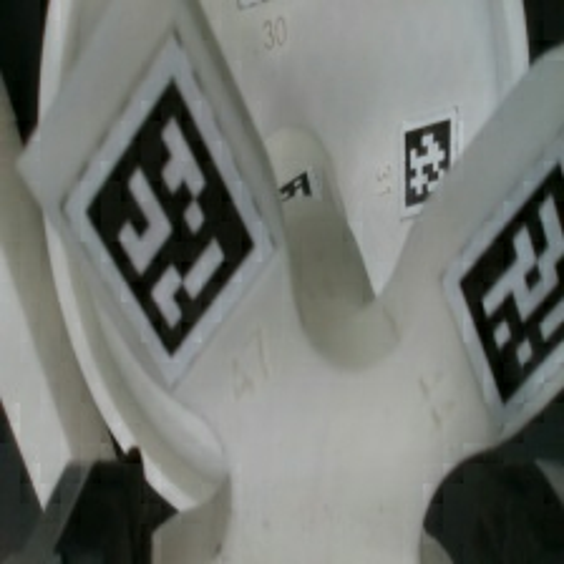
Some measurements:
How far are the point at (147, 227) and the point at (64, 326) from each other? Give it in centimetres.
About 14.3 centimetres apart.
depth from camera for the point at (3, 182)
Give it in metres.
The depth is 0.160 metres.
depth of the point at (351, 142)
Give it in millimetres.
It's about 177 millimetres away.
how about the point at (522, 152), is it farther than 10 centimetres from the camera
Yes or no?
No.
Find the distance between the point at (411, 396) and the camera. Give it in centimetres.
7.8 centimetres, roughly.
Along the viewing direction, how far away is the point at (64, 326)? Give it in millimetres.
I'd say 184 millimetres.
